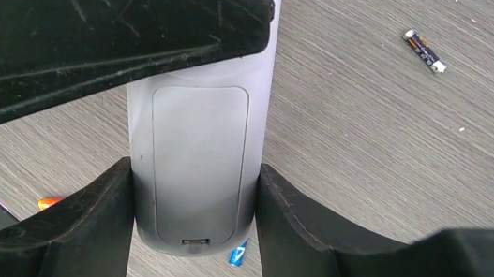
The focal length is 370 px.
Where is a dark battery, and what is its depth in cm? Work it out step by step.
Location: (416, 41)
Opposite edges: (406, 31), (443, 71)
Size in pixels = √((443 − 406)² + (71 − 31)²) = 54 px
True size ≈ 4.3 cm
Distance = focal length × true size ÷ size in pixels = 370 × 4.3 ÷ 54 = 29.5 cm
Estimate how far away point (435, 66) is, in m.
0.291
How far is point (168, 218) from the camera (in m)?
0.120
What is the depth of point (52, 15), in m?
0.072
